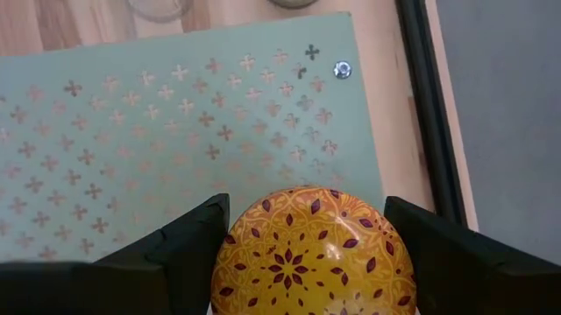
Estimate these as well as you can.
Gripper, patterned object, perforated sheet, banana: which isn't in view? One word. Banana
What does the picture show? A dark gripper holds a rounded yellow-orange object with a dark red floral pattern above a pale green sheet with rows of small cross shapes on a wooden surface.
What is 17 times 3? 17 times 3 is 51.
